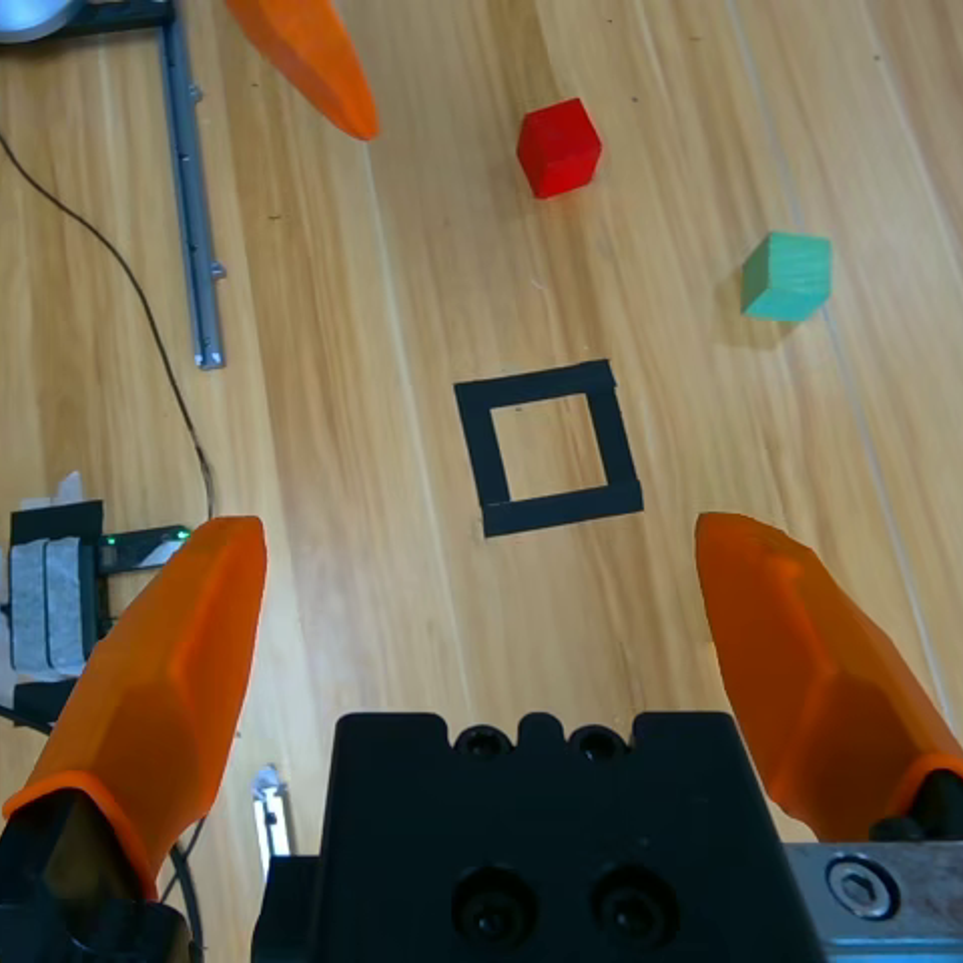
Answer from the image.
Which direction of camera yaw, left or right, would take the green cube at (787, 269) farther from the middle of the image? Left
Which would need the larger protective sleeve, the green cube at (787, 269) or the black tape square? The black tape square
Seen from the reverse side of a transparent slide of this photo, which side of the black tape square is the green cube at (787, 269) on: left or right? Left
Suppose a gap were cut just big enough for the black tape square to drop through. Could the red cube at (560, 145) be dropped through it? Yes
